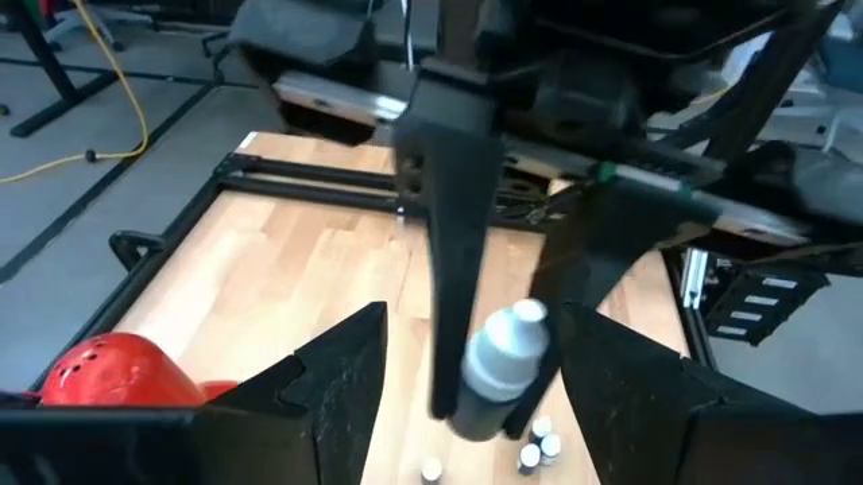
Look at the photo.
- If the camera may only move in a straight line, which of the bottle @ <507, 345> or the white cap @ <529, 456> is the longer trip to bump?
- the white cap
- Which direction, left or right, do you sweep the white cap @ <529, 456> to get it closer to the gripper, as the camera sees it?
- left
- A helper must lay a rope straight from the camera to one object. Which requires the longest rope, the bottle @ <507, 345> or the white cap @ <529, 456>?
- the white cap
- If the arm jogs its gripper a bit to the left in the camera image, does that move it toward or away from the white cap @ <529, 456>?
- away from
- When a scanner sweeps this picture from top to bottom, does it reach the bottle @ <507, 345> later than the white cap @ <529, 456>?
- no
